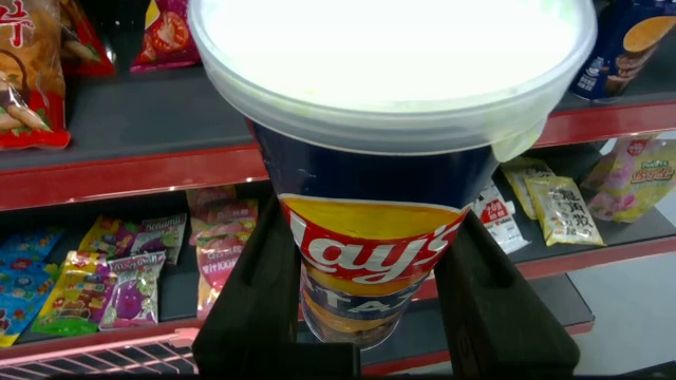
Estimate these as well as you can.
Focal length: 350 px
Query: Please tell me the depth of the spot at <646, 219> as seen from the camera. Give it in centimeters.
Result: Seen from the camera, the spot at <646, 219> lies at a depth of 83.2 cm.
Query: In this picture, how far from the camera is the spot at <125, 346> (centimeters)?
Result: The range from the camera to the spot at <125, 346> is 63.9 cm.
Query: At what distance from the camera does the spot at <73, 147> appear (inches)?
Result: The estimated depth of the spot at <73, 147> from the camera is 13.7 in.
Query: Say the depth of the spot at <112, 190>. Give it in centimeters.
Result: The spot at <112, 190> sits 34.9 cm from the camera.
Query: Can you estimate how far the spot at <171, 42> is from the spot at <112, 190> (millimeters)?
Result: The direct distance between the spot at <112, 190> and the spot at <171, 42> works out to 202 mm.
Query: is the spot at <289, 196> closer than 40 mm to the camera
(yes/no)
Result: No
